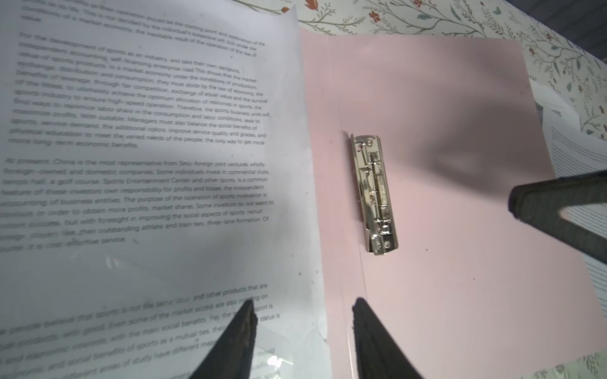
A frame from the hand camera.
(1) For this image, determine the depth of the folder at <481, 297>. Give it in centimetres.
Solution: About 19.9 cm.
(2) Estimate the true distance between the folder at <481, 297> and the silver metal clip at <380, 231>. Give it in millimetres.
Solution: About 121 mm.
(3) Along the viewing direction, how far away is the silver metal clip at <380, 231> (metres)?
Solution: About 0.180 m.
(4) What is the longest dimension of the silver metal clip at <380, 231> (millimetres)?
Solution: About 99 mm.
